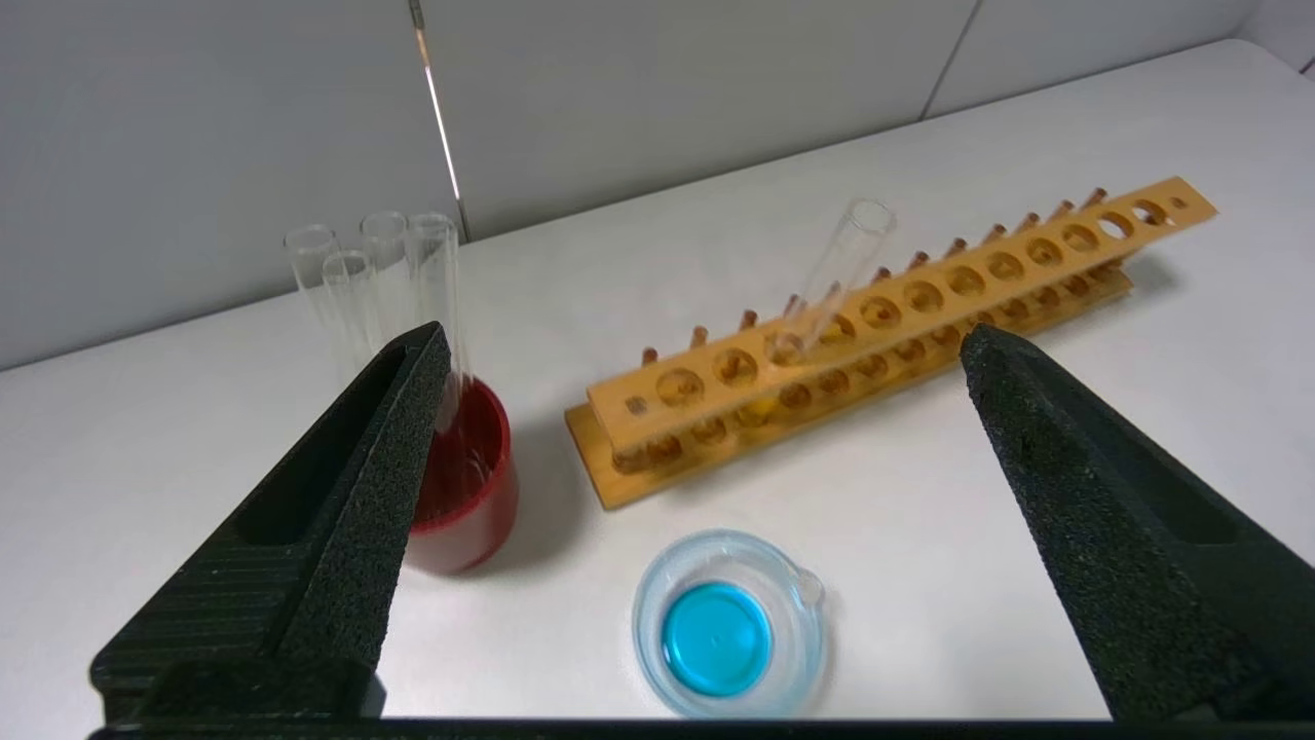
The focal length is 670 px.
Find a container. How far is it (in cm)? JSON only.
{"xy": [728, 624], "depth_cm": 34.5}
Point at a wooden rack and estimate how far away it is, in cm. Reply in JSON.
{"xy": [925, 309], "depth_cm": 36.8}
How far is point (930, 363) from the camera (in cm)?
42.8
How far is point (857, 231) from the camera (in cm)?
25.2
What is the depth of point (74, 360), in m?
0.407
